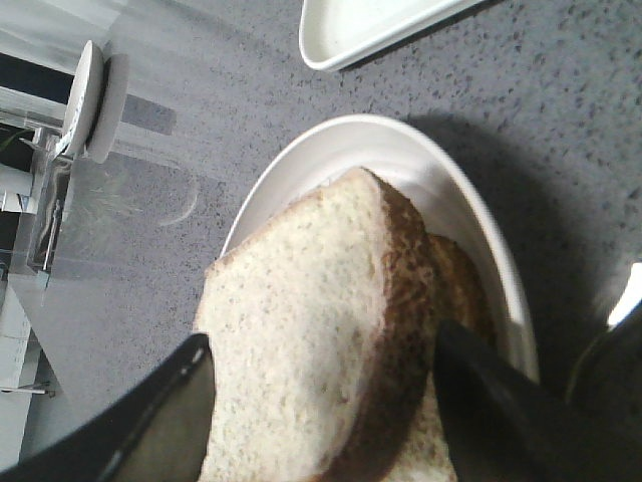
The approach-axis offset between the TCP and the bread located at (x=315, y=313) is 32 millimeters.
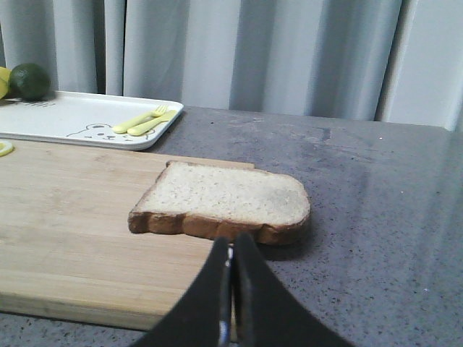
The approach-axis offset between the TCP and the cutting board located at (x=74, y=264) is 97 millimeters.
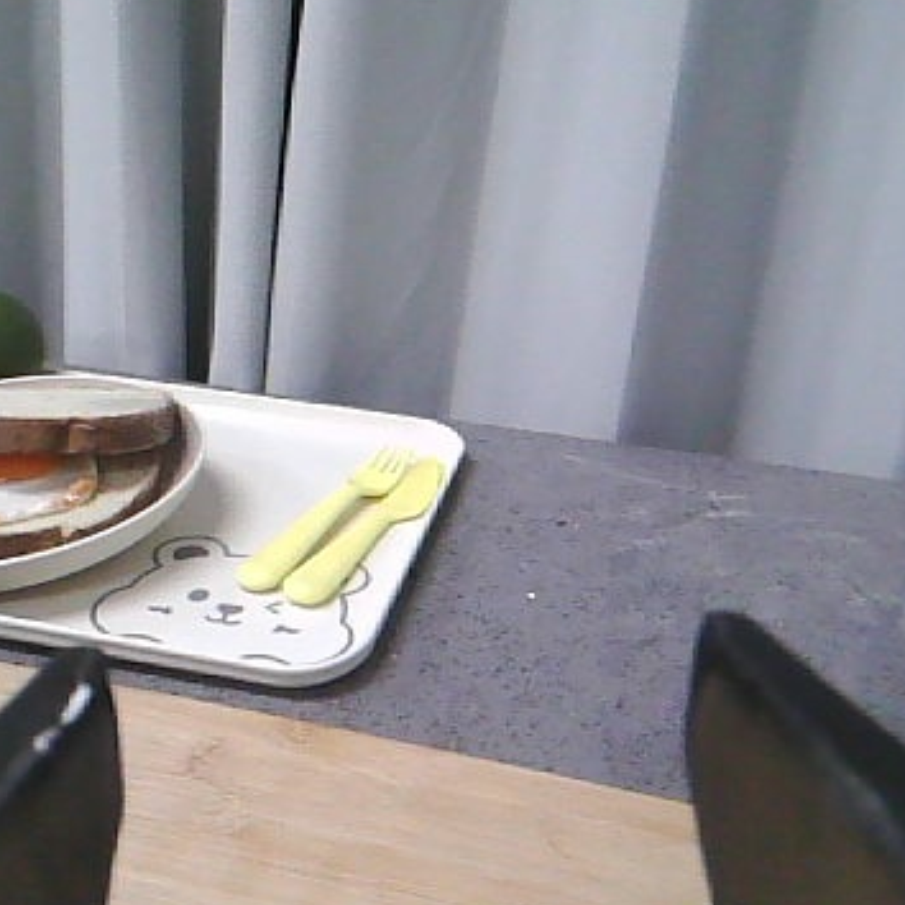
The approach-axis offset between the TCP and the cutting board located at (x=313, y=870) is 213 millimeters.
